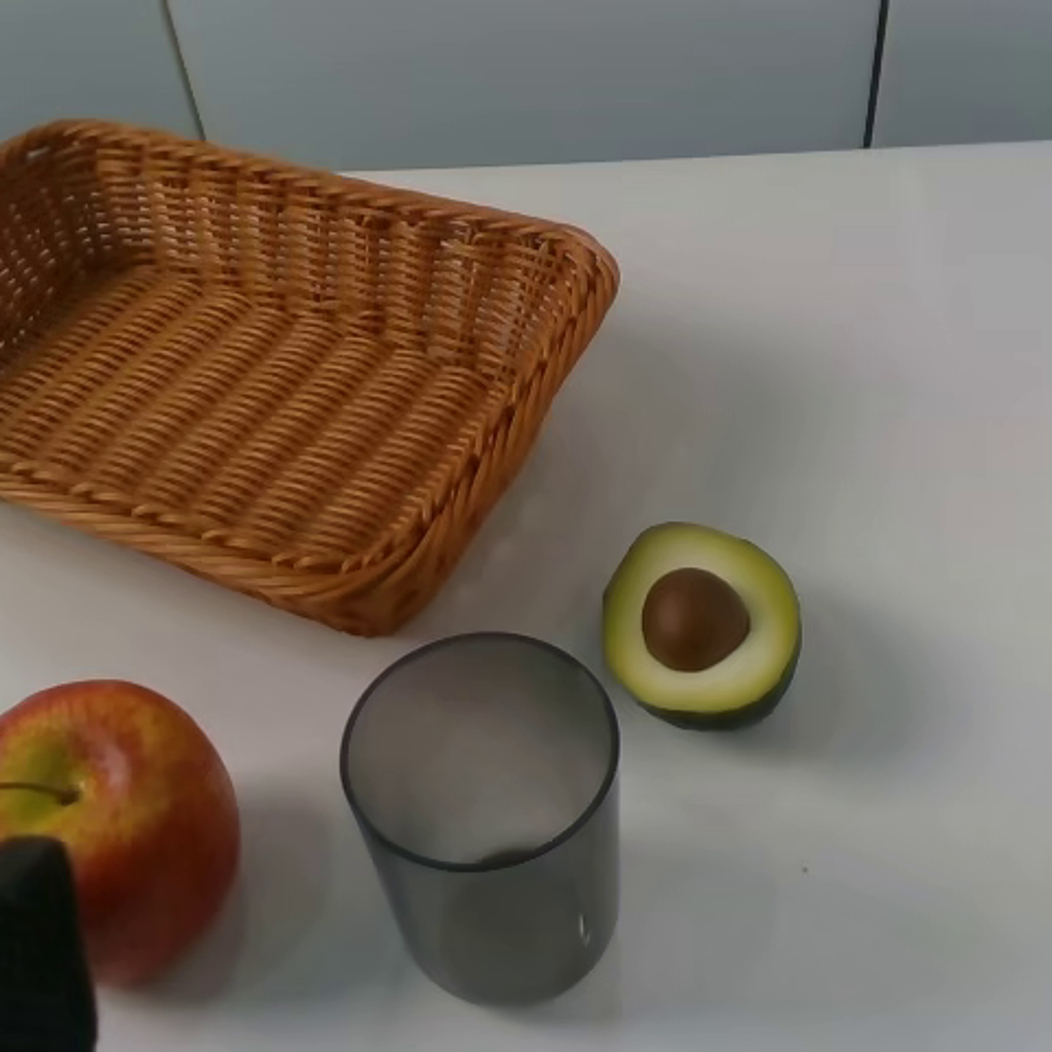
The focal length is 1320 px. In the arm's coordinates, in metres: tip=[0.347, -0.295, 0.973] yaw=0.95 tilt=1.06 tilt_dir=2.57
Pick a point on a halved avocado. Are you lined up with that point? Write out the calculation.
Halved avocado: at (704, 623)
Going straight down, the gripper lands: below the image
Error right in the image ≈ 0.023 m
Error up in the image ≈ 0.184 m
Image right, in the arm's axes = (cos(yaw), sin(yaw)) = (cos(0.95), sin(0.95)) = (0.582, 0.813)
Image up, in the arm's axes = (-sin(yaw), cos(yaw)) = (-0.813, 0.582)
Move = error right × image right + error up × image up = 0.023 × (0.582, 0.813) + 0.184 × (-0.813, 0.582) = (-0.136, 0.126) m
Target = tip + move = (0.347, -0.295) + (-0.136, 0.126) = (0.211, -0.169) m
Distance to move = √((-0.136)² + 0.126²) = 0.185 m
Lined up (within 0.02 m)? 0.185 ≥ 0.02, so no
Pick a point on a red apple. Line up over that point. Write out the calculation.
Red apple: at (86, 816)
Going straight down, the gripper lands: below the image
Error right in the image ≈ -0.149 m
Error up in the image ≈ 0.111 m
Image right, in the arm's axes = (cos(yaw), sin(yaw)) = (cos(0.95), sin(0.95)) = (0.582, 0.813)
Image up, in the arm's axes = (-sin(yaw), cos(yaw)) = (-0.813, 0.582)
Move = error right × image right + error up × image up = -0.149 × (0.582, 0.813) + 0.111 × (-0.813, 0.582) = (-0.177, -0.057) m
Target = tip + move = (0.347, -0.295) + (-0.177, -0.057) = (0.170, -0.352) m
Distance to move = √((-0.177)² + (-0.057)²) = 0.186 m
Already lined up (within 0.02 m)? 0.186 ≥ 0.02, so no
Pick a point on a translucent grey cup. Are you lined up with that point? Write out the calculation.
Translucent grey cup: at (485, 805)
Going straight down, the gripper lands: below the image
Error right in the image ≈ -0.047 m
Error up in the image ≈ 0.133 m
Image right, in the arm's axes = (cos(yaw), sin(yaw)) = (cos(0.95), sin(0.95)) = (0.582, 0.813)
Image up, in the arm's axes = (-sin(yaw), cos(yaw)) = (-0.813, 0.582)
Move = error right × image right + error up × image up = -0.047 × (0.582, 0.813) + 0.133 × (-0.813, 0.582) = (-0.135, 0.039) m
Target = tip + move = (0.347, -0.295) + (-0.135, 0.039) = (0.212, -0.256) m
Distance to move = √((-0.135)² + 0.039²) = 0.141 m
Lined up (within 0.02 m)? 0.141 ≥ 0.02, so no
